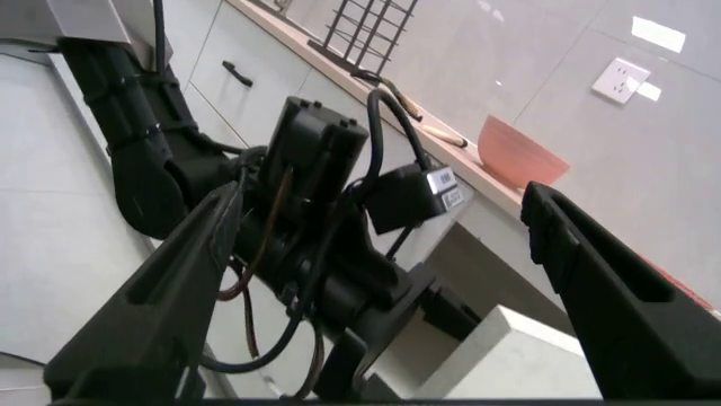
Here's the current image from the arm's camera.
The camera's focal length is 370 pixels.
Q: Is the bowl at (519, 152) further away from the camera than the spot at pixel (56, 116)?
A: nope
